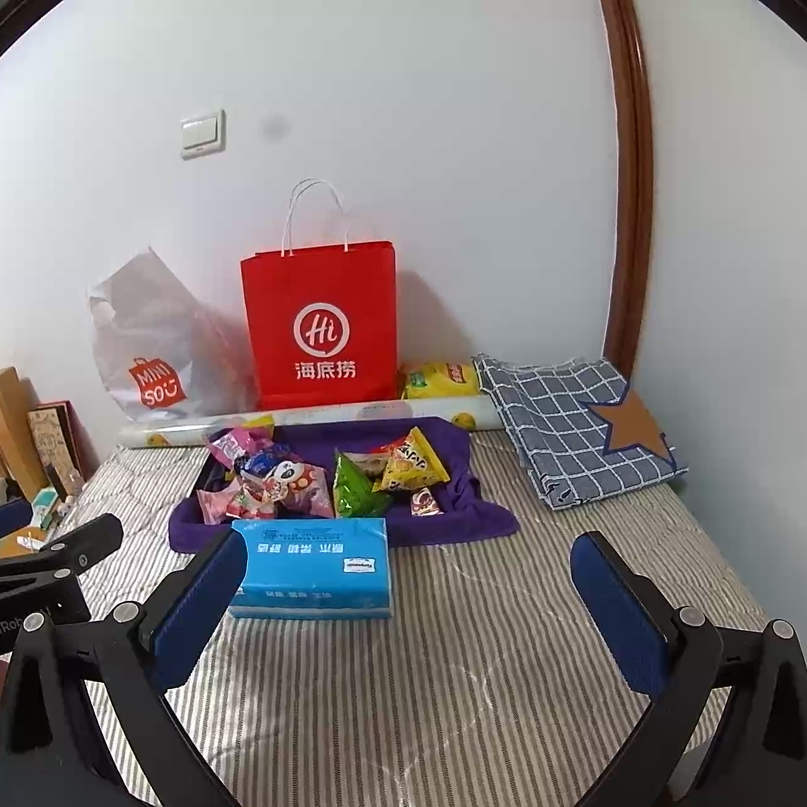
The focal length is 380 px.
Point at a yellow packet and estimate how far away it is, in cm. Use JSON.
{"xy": [413, 466], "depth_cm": 41.8}
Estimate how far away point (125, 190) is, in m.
0.468
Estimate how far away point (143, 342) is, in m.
0.455
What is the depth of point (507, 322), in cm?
69.7
